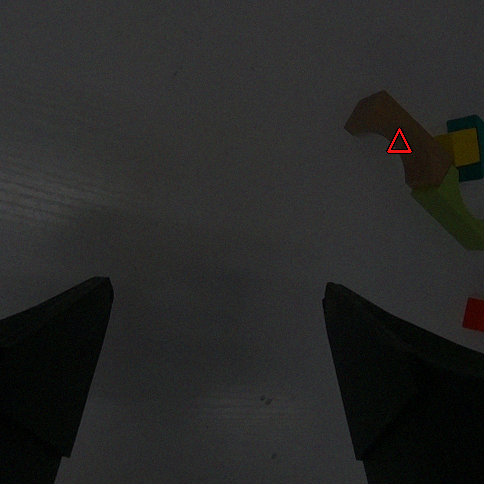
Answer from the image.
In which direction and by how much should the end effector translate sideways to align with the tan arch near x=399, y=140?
Right 5 inches.

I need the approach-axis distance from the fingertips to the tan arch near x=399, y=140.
6 inches.

